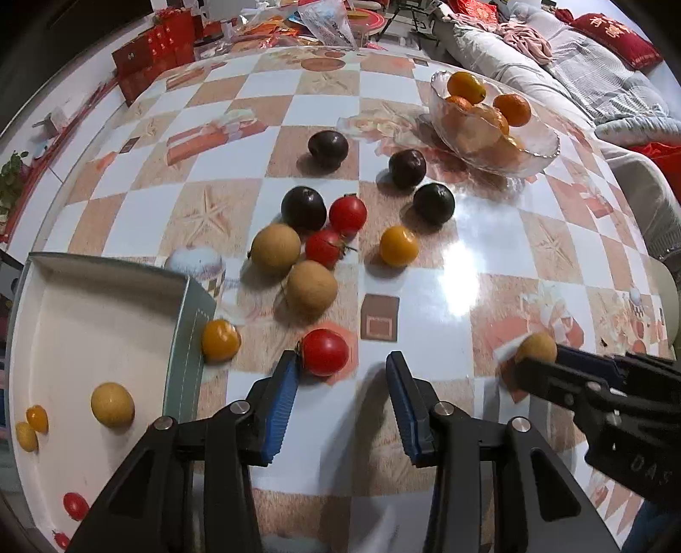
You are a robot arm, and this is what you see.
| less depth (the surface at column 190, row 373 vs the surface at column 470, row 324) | surface at column 190, row 373 |
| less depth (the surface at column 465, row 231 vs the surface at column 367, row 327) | surface at column 367, row 327 |
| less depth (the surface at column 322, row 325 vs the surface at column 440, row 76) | surface at column 322, row 325 |
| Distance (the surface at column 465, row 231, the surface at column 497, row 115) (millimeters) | 113 |
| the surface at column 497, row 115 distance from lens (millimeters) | 160 |
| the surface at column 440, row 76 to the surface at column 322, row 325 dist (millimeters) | 234 |
